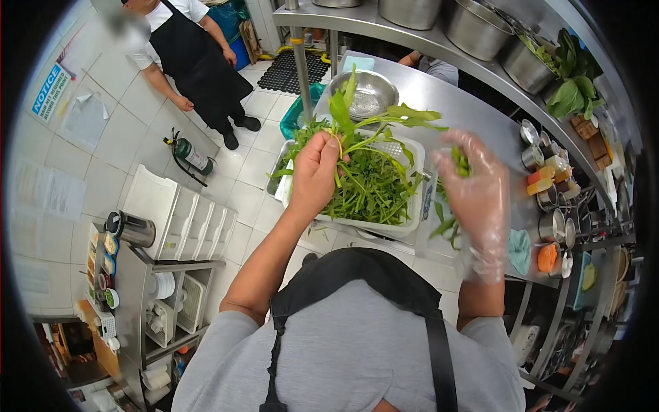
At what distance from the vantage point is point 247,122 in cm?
157.4

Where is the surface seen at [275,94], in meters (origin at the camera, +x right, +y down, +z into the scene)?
(-0.476, -0.960, 1.683)

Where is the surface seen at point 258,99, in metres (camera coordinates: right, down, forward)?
(-0.640, -0.938, 1.701)

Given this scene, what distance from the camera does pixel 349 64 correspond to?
784 millimetres

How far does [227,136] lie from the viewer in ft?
5.197

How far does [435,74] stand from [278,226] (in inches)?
46.05

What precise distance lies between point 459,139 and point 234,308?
42.9 centimetres

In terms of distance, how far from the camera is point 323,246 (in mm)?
1429

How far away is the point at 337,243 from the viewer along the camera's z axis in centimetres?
143.6

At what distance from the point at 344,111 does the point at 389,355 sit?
0.306 meters

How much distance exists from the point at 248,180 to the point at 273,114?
599 mm

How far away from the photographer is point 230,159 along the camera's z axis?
1.582 meters

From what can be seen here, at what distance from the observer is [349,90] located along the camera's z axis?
0.264 meters

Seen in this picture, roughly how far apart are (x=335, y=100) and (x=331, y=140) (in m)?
0.064

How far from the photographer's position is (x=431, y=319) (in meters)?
0.217

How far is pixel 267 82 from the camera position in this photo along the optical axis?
1742 millimetres

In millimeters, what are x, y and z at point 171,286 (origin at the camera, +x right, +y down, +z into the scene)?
(-850, 465, 841)

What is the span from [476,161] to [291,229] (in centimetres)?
27.9
